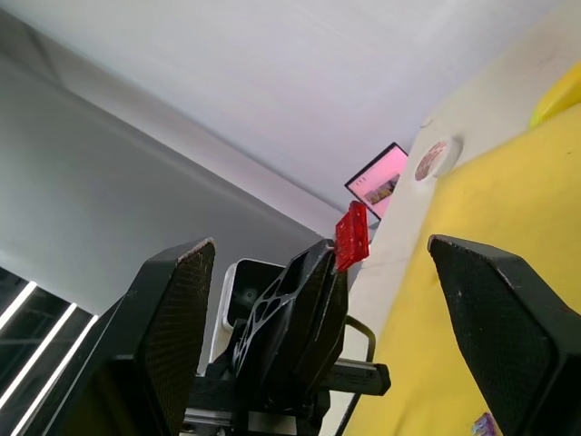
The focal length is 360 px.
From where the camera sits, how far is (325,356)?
0.12 metres

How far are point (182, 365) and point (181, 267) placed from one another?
2.1 centimetres

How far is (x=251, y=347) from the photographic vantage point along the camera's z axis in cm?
12.9

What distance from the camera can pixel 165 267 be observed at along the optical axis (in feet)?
0.24

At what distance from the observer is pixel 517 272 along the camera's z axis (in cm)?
7.2

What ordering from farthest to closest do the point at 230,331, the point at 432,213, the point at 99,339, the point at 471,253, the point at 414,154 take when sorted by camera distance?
the point at 414,154
the point at 432,213
the point at 230,331
the point at 471,253
the point at 99,339

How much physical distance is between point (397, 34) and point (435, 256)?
0.84 metres

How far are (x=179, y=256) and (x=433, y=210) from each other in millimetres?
479

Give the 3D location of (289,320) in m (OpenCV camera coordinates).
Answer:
(0.000, 0.033, 0.113)

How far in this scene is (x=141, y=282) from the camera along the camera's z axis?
70 millimetres

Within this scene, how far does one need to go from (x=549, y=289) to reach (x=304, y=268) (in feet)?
0.23

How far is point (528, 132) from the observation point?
38.1 cm

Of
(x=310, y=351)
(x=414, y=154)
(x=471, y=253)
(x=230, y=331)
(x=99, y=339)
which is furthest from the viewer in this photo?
(x=414, y=154)

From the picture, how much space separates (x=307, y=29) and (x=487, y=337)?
0.98 m

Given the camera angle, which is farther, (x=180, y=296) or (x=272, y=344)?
(x=272, y=344)

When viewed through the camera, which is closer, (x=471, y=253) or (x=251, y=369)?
(x=471, y=253)

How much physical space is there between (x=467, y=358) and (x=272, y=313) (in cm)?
6.1

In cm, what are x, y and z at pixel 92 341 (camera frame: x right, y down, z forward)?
(-3.4, 2.1, 6.1)

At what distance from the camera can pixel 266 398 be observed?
0.425ft

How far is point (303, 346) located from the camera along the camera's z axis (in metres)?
0.12

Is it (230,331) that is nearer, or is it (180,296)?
(180,296)

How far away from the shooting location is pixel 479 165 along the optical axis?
0.45 m

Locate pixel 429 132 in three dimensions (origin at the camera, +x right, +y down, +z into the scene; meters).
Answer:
(0.288, -0.171, 0.715)
